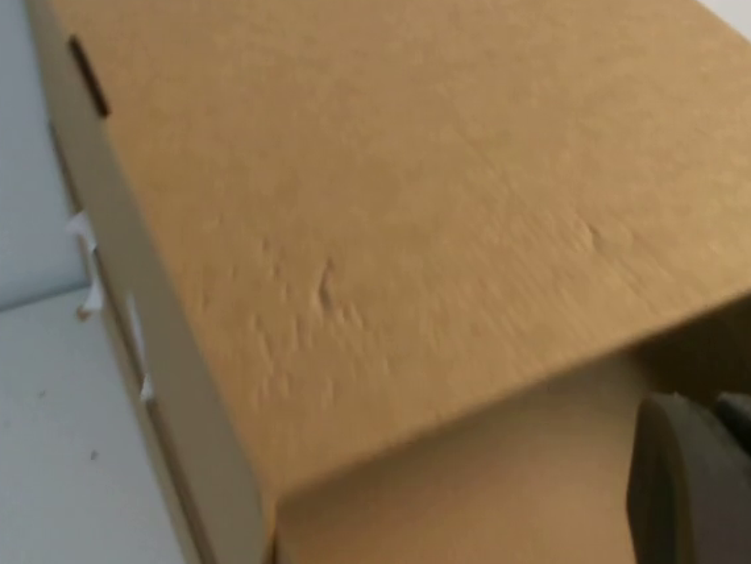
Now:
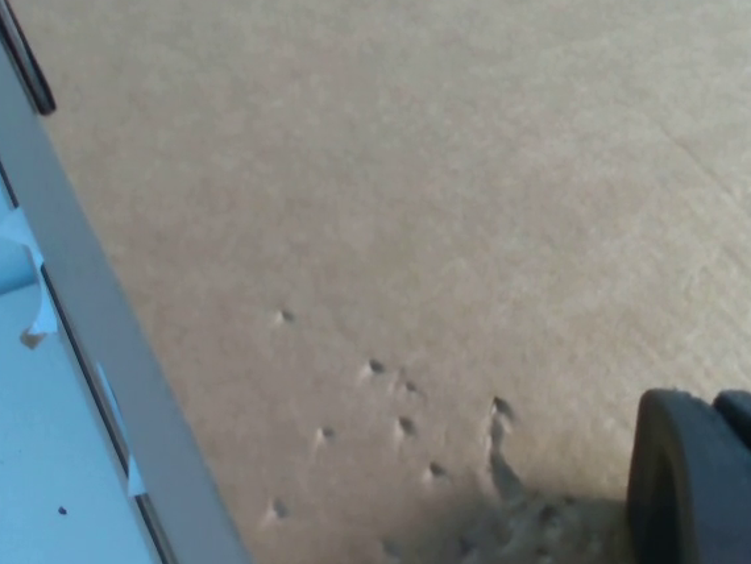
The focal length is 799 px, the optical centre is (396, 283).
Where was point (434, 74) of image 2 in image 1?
[327, 105]
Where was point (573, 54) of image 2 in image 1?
[417, 95]
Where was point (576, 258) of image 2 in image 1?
[390, 201]
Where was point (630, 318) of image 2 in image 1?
[413, 231]
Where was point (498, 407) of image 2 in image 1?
[328, 267]
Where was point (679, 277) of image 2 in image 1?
[448, 213]
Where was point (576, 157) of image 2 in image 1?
[404, 151]
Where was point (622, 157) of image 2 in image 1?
[432, 152]
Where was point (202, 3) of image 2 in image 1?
[195, 64]
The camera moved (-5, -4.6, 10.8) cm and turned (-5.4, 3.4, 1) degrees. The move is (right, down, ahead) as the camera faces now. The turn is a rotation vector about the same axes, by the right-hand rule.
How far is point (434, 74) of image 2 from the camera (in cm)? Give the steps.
Same point in image 1: (327, 105)
Lens distortion: small
Without the rotation = (327, 105) rotated by (5.4, -3.4, -1) degrees = (273, 24)
Shift in x = 273 - 434 = -161 px
Pixels from centre = 273 - 396 = -123 px
Depth = (focal length * move right - pixels from centre * move ahead) / shift = (799 * (-5) - (-123) * 10.8) / (-161) = (-3995 - (-1328.4)) / (-161) = -2666.6 / (-161) = 16.6 cm
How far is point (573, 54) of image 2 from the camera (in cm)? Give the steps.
Same point in image 1: (417, 95)
Lens distortion: small
Without the rotation = (417, 95) rotated by (5.4, -3.4, -1) degrees = (365, 13)
Shift in x = 365 - 573 = -208 px
Pixels from centre = 365 - 396 = -31 px
Depth = (focal length * move right - pixels from centre * move ahead) / shift = (799 * (-5) - (-31) * 10.8) / (-208) = (-3995 - (-334.8)) / (-208) = -3660.2 / (-208) = 17.6 cm
